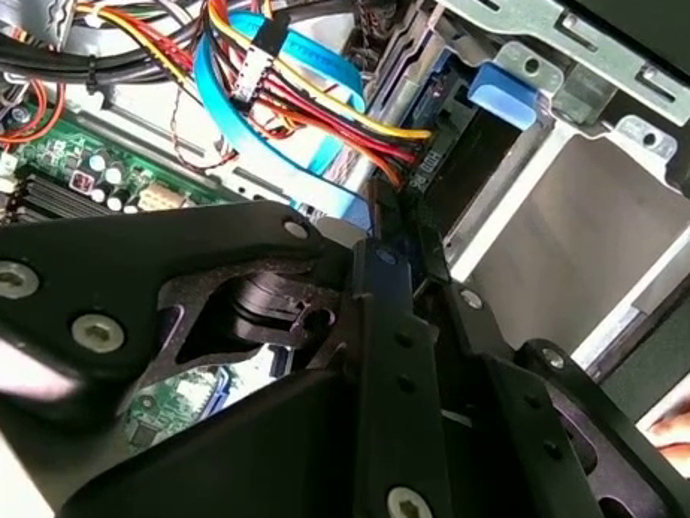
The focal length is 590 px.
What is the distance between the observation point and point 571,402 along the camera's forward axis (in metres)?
0.110

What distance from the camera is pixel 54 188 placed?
1.000 feet

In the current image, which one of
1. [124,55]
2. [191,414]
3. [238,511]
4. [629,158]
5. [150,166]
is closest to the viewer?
[238,511]

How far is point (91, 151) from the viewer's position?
0.301 m

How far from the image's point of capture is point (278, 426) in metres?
0.079

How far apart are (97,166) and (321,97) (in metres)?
0.193

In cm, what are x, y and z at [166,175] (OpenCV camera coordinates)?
(-9.2, -4.3, 30.6)

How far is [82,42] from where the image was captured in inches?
11.16

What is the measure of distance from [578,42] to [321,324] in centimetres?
8.1

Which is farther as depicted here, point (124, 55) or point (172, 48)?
point (124, 55)

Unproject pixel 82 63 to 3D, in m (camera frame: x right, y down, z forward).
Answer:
(-0.107, -0.080, 0.241)

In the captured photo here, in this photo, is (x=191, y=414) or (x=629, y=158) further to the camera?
(x=191, y=414)

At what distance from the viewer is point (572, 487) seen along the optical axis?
8.0 centimetres

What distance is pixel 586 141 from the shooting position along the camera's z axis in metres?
0.262

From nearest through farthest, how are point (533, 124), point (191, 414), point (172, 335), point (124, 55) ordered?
1. point (172, 335)
2. point (533, 124)
3. point (124, 55)
4. point (191, 414)

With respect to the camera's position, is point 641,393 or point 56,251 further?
point 641,393

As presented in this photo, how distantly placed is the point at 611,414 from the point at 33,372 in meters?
0.098

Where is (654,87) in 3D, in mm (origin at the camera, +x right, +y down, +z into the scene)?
(69, -38, 130)

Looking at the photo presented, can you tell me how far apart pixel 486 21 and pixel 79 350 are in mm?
103

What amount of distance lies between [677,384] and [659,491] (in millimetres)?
80

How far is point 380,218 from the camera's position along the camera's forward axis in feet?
0.470

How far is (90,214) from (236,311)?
232 mm

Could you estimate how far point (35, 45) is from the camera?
0.771 ft
